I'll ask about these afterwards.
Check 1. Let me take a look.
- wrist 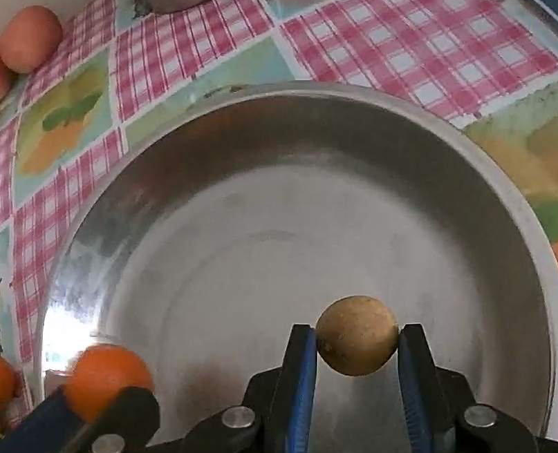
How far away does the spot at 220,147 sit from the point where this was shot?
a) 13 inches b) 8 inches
b)
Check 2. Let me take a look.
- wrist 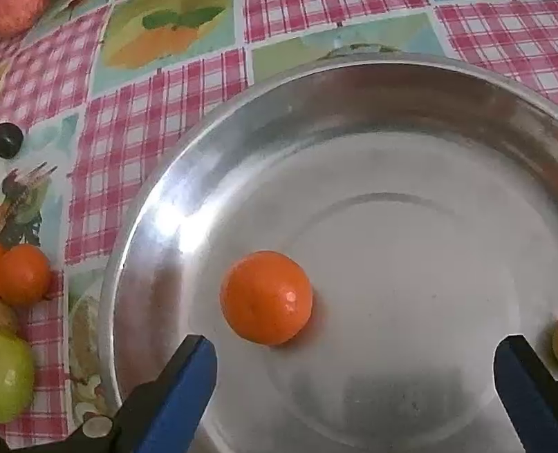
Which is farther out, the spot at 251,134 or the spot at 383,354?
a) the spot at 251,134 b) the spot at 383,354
a)
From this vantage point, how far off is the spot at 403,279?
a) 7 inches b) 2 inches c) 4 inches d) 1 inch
a)
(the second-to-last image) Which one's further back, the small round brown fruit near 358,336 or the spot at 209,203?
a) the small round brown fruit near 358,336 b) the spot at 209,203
b)
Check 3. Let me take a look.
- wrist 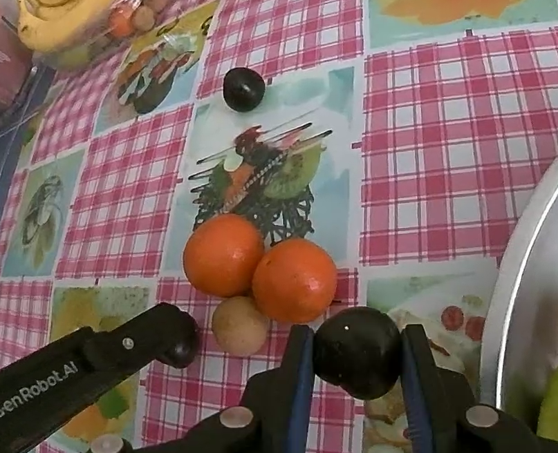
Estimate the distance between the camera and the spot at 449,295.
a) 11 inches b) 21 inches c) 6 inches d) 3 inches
c)
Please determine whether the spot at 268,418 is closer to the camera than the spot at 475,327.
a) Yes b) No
a)
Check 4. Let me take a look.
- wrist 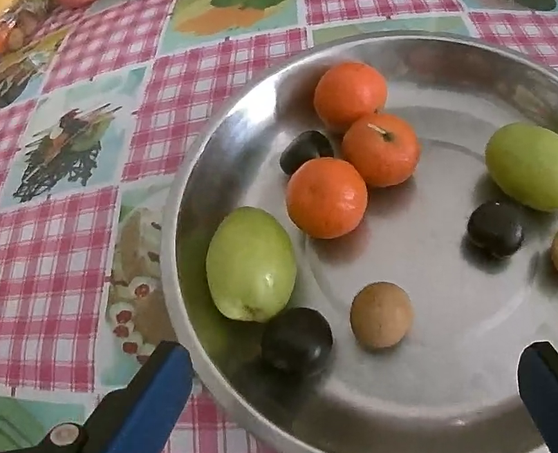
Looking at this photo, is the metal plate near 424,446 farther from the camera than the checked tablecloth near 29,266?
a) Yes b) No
b)
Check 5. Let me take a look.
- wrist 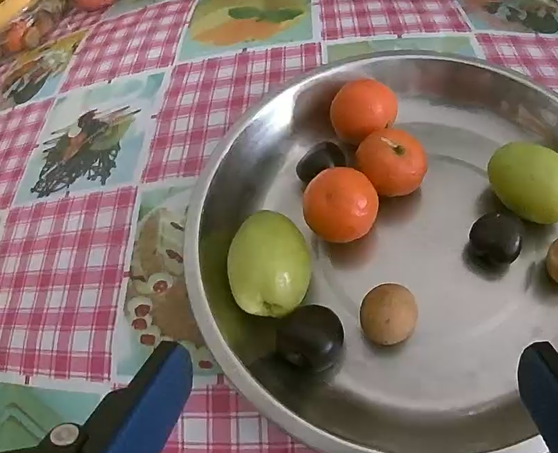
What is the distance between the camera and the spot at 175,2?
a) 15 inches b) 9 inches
a)
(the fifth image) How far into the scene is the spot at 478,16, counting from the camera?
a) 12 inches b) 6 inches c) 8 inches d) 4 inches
a)
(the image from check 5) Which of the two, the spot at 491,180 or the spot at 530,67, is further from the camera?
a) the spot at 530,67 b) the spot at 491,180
a)
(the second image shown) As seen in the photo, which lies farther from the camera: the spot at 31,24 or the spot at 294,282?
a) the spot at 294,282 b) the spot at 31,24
b)
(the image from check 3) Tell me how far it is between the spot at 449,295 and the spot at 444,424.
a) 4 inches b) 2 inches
a)
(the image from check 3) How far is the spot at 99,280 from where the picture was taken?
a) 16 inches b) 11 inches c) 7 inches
b)
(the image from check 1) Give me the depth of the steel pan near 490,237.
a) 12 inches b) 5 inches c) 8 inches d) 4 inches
b)
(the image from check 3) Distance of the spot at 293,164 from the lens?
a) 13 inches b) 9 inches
b)
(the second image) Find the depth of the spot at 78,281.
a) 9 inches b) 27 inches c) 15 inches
a)
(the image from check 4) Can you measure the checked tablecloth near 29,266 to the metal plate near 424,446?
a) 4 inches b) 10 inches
b)
